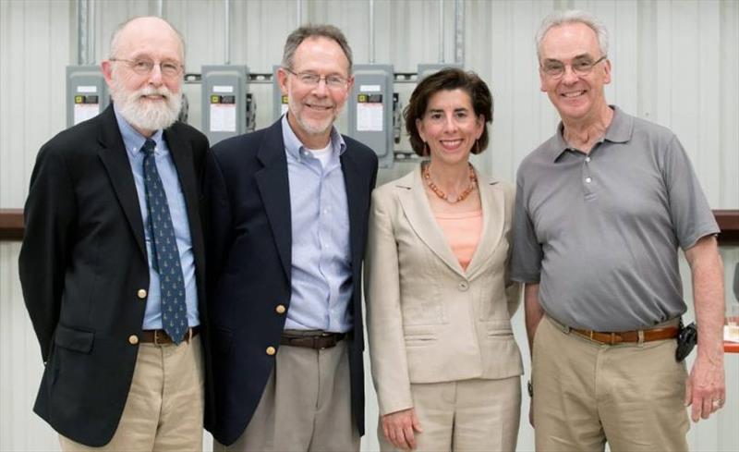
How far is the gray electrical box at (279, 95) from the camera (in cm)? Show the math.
Endpoints: (278, 64), (280, 117)
Real span ≈ 24.1 cm
Apparent span = √((280 - 278)² + (117 - 64)²) = 53 px
Focal length ≈ 780 px
Distance from the camera = focal length × real span / apparent span = 780 × 24.1 / 53 = 354.7 cm
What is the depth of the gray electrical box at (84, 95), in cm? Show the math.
Endpoints: (76, 65), (76, 124)
Real span ≈ 27.6 cm
Apparent span = 124 - 65 = 59 px
Distance from the camera = focal length × real span / apparent span = 780 × 27.6 / 59 = 364.9 cm
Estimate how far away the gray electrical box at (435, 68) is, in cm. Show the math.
Endpoints: (417, 79), (461, 65)
Real span ≈ 20.4 cm
Apparent span = √((461 - 417)² + (79 - 65)²) = 46 px
Distance from the camera = focal length × real span / apparent span = 780 × 20.4 / 46 = 345.9 cm
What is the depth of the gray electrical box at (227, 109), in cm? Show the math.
Endpoints: (212, 65), (212, 145)
Real span ≈ 36.8 cm
Apparent span = 145 - 65 = 80 px
Distance from the camera = focal length × real span / apparent span = 780 × 36.8 / 80 = 358.8 cm
